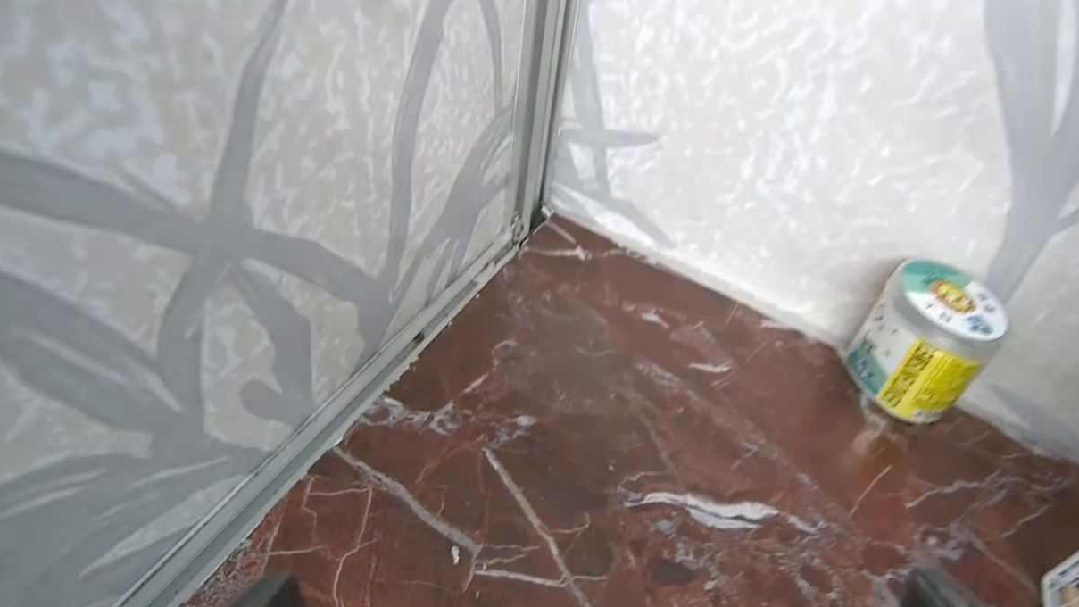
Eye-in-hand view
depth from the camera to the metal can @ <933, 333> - 16.4 in
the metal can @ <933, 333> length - 4.4 in
